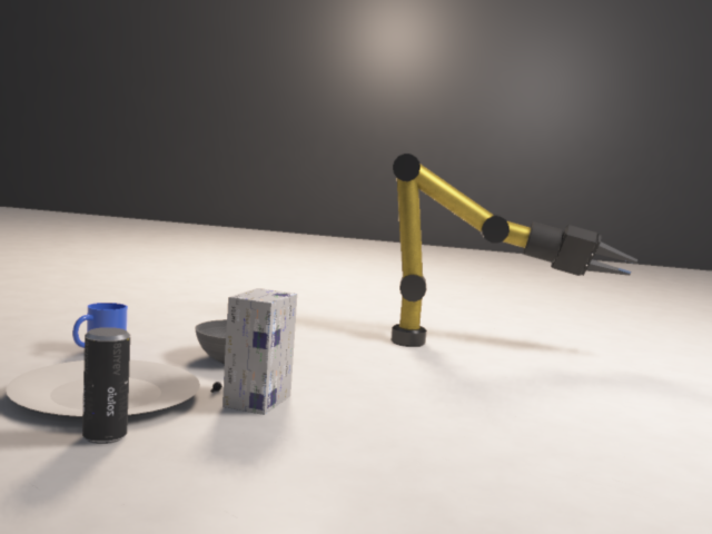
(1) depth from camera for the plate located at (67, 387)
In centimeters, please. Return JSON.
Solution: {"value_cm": 104.6}
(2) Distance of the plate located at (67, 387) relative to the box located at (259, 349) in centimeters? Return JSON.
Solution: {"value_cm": 29.8}
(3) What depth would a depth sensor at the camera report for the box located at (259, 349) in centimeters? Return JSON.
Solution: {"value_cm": 99.8}
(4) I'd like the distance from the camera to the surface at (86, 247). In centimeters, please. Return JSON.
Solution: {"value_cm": 254.7}
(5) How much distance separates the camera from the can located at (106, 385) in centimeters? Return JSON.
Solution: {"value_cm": 85.3}
